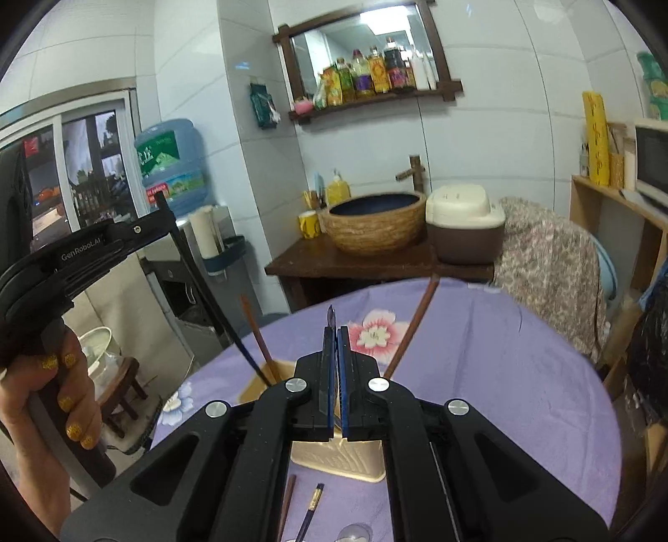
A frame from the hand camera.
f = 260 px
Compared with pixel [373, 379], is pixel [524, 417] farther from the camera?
yes
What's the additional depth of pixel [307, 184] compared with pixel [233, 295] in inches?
roughly 8.1 inches
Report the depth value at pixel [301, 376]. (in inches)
roughly 3.4 inches
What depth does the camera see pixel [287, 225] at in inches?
roughly 42.6 inches
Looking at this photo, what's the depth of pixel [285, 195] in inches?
roughly 42.1 inches
